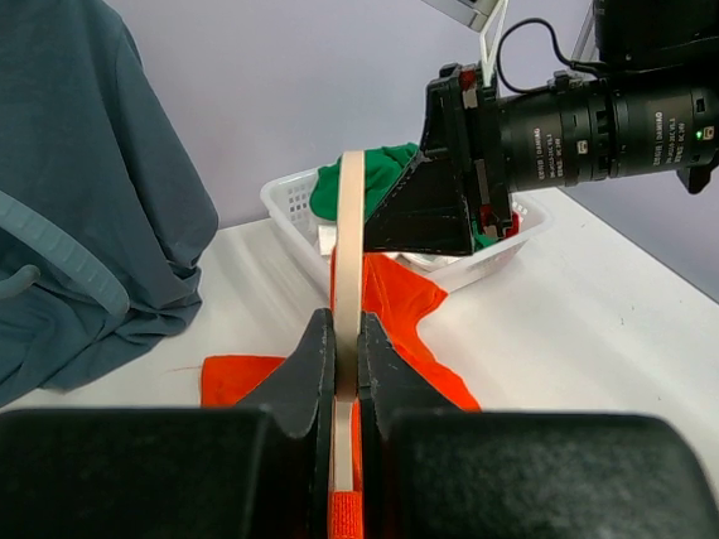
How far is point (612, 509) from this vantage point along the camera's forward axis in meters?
0.031

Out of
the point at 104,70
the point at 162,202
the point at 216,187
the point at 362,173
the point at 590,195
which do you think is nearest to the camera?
the point at 362,173

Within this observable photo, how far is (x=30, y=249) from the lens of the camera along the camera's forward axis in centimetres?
53.2

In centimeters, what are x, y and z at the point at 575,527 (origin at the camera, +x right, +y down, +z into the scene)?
(1.3, 1.6, 3.0)

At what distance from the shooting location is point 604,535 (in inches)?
1.17

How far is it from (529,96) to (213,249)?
55.4 cm

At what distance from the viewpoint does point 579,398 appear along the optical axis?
58.8cm

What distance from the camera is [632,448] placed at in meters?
0.033

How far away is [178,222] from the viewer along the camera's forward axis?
50.0 cm

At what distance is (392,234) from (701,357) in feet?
1.879

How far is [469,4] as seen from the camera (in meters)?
0.245

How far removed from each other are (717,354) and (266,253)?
0.642 meters

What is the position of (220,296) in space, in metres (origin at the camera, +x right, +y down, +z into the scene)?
(-0.186, 0.035, 0.655)

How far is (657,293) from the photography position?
2.445ft

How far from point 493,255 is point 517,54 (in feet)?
1.380

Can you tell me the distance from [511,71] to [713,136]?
687 millimetres

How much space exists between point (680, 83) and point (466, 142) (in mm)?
105

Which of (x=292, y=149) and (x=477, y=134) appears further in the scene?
(x=292, y=149)

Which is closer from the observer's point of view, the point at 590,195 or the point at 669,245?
the point at 669,245

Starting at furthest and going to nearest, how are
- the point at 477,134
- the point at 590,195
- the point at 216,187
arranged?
the point at 590,195 > the point at 216,187 > the point at 477,134

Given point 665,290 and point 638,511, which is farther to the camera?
point 665,290

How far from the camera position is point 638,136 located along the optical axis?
24.5 cm

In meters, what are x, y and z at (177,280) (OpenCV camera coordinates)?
(-0.202, 0.012, 0.542)
